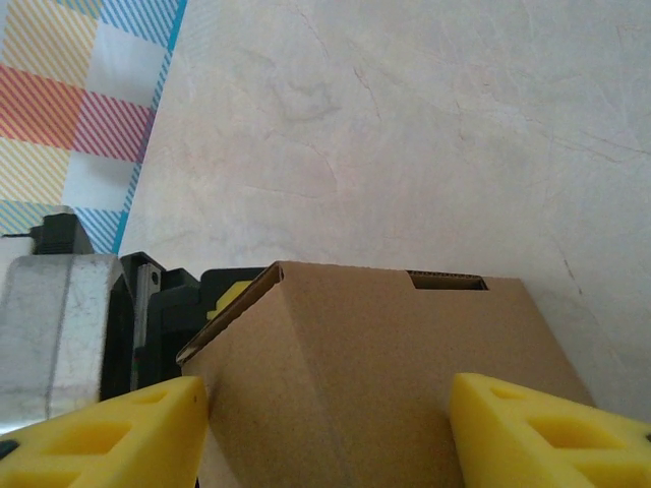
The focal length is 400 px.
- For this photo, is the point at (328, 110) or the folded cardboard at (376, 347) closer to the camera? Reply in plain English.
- The nearer one is the folded cardboard at (376, 347).
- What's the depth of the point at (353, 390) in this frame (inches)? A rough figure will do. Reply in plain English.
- Roughly 3 in.
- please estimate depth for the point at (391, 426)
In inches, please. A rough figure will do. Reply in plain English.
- It's about 3 in away.
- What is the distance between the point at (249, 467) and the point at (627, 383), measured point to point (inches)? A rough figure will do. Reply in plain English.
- My estimate is 7 in.
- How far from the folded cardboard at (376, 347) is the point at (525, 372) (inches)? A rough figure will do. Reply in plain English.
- It comes to 3 in.
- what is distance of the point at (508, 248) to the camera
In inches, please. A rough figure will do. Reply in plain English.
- Depth: 8 in.
